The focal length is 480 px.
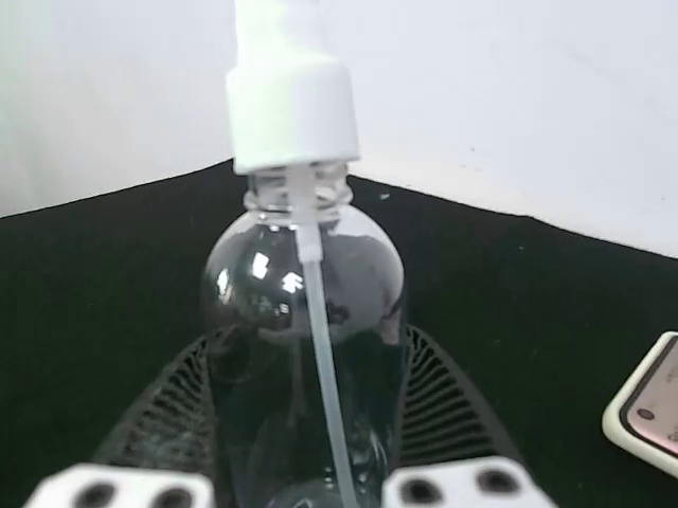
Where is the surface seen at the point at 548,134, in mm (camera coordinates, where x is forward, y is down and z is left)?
(372, -87, -165)

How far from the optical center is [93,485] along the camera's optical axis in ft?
0.243

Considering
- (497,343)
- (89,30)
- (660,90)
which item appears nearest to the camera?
(497,343)

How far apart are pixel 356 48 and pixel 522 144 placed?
0.177 metres

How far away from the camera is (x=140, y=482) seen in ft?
0.247

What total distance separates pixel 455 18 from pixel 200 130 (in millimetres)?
370

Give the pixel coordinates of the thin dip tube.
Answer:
[323, 361]

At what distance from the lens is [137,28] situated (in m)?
0.630

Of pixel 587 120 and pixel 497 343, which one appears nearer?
pixel 497 343

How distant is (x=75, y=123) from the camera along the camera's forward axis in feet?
2.871

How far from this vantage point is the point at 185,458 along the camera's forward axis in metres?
0.083

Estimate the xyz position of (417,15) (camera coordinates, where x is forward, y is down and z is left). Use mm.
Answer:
(398, -192, -70)

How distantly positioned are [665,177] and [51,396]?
0.377m

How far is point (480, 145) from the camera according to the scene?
0.412 meters

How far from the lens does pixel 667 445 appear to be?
0.512ft

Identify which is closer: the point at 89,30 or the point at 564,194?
the point at 564,194

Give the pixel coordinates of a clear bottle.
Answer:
(299, 288)

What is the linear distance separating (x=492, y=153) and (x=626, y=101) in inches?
4.12

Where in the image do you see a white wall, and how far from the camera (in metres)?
(530,118), 0.376 metres

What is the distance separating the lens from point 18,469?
0.152 m
